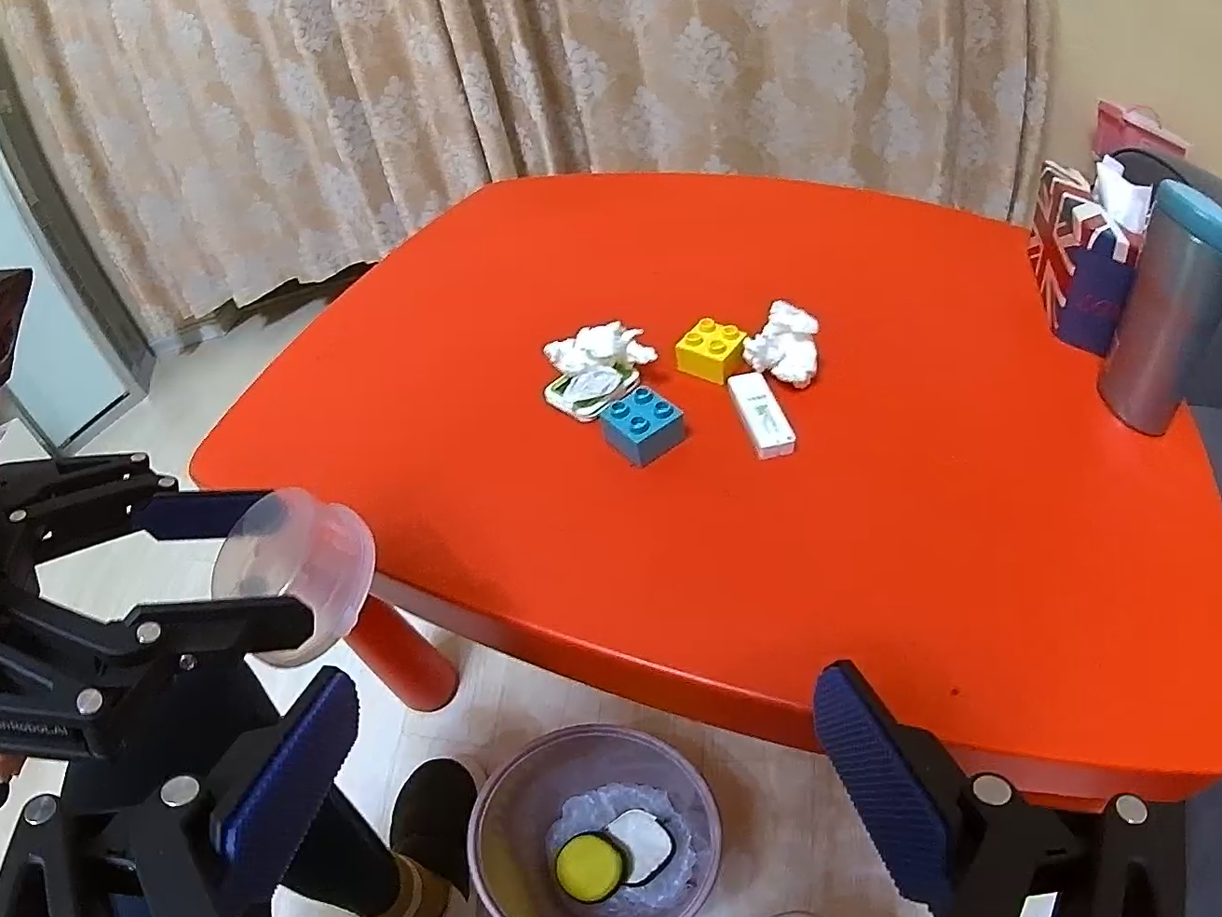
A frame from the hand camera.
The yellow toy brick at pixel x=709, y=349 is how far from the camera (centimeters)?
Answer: Roughly 30.8 cm.
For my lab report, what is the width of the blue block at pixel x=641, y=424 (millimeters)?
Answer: Roughly 37 mm.
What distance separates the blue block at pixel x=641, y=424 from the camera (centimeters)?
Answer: Roughly 27.7 cm.
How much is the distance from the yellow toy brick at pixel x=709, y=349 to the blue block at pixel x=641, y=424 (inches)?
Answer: Roughly 2.8 in.
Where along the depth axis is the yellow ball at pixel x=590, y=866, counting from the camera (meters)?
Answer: Roughly 0.501 m.
